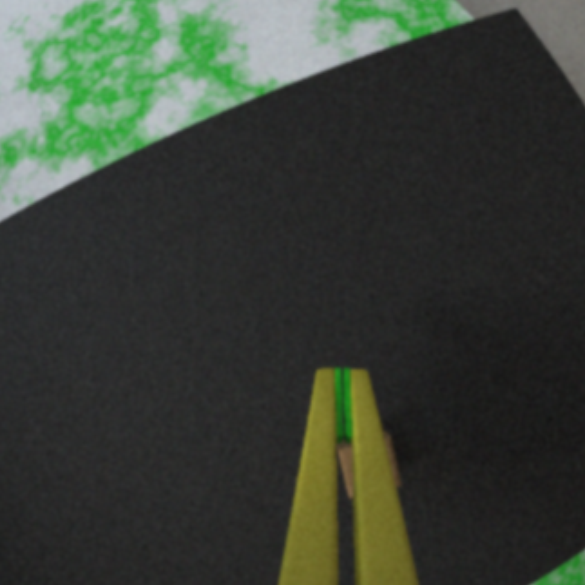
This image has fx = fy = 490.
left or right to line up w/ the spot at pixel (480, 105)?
I'm going with right.
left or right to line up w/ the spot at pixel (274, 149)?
I'm going with left.
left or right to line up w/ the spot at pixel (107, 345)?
I'm going with left.
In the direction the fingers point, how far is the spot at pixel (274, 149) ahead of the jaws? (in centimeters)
11.2 centimeters forward.
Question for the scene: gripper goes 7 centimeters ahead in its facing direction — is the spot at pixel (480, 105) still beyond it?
Yes.
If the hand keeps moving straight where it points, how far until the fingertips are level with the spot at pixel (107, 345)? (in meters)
0.041 meters along the approach axis.
